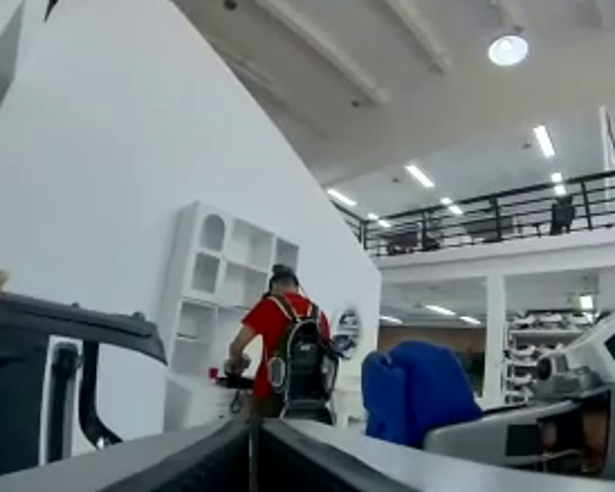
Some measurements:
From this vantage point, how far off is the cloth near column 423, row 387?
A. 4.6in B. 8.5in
B
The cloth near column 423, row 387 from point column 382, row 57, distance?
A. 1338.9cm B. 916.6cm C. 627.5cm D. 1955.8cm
C
